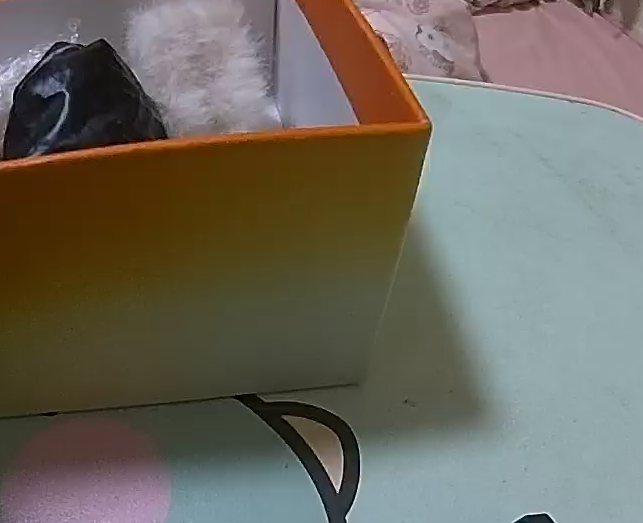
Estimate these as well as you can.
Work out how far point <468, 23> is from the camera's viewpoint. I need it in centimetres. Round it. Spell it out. fifty-four centimetres
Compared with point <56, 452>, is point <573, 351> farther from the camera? yes
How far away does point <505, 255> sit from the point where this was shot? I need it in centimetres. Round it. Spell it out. seventeen centimetres
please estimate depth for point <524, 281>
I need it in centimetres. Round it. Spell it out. sixteen centimetres
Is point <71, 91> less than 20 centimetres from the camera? yes
